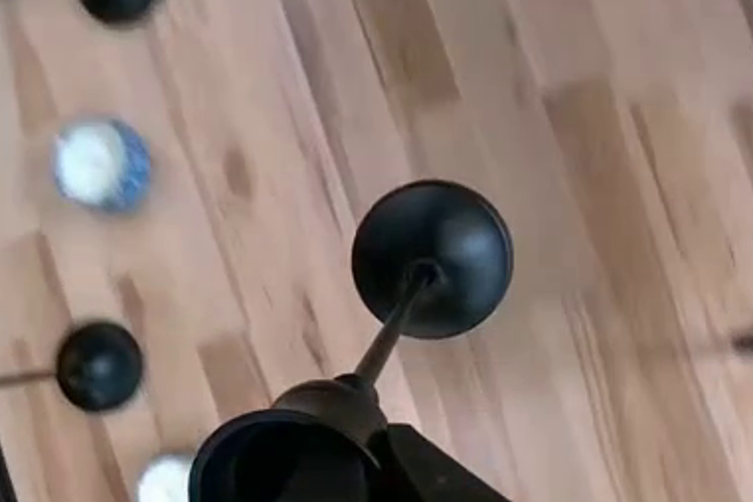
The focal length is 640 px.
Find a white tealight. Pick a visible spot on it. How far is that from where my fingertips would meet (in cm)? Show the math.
Where the fingertips would meet: pixel (383, 447), depth ≈ 10.9 cm
White tealight: pixel (91, 161), depth ≈ 42.4 cm
Ahead = object depth - fingertip depth = 42.4 - 10.9 = 31.5 cm
Right of the fingertips ≈ -16.3 cm
Down from the fingertips ≈ -13.6 cm
Straight-line distance = √(ahead² + right² + down²) = √(31.5² + (-16.3)² + (-13.6)²) = 38.0 cm
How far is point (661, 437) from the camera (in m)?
0.380
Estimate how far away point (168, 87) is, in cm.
44.5
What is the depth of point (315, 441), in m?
0.095
